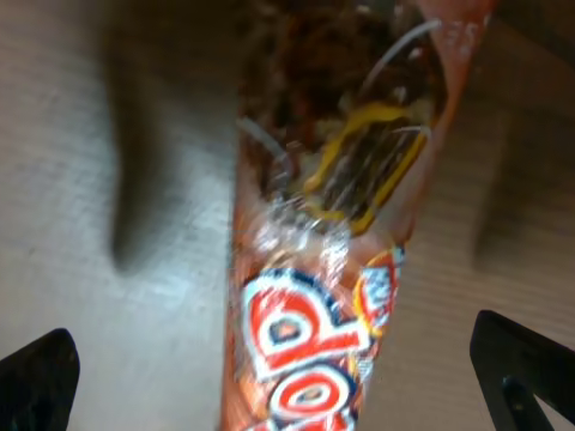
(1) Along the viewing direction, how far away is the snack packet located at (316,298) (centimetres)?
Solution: approx. 7.4 cm
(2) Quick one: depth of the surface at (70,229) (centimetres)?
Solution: approx. 10.1 cm
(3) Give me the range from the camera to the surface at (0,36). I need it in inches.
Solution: approx. 3.0 in
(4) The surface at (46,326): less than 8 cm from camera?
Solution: no
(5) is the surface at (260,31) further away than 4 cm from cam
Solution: yes
